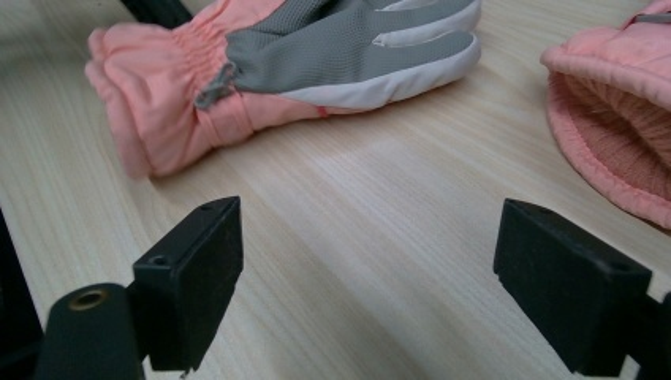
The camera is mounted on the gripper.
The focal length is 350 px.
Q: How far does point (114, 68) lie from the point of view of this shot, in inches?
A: Close to 6 in.
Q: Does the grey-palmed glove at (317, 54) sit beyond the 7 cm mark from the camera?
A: yes
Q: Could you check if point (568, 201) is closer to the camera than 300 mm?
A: yes
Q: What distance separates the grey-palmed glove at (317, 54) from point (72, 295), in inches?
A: About 6 in, straight-line.
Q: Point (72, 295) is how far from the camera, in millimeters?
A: 61 mm from the camera.
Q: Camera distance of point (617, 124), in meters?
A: It's roughly 0.14 m from the lens.
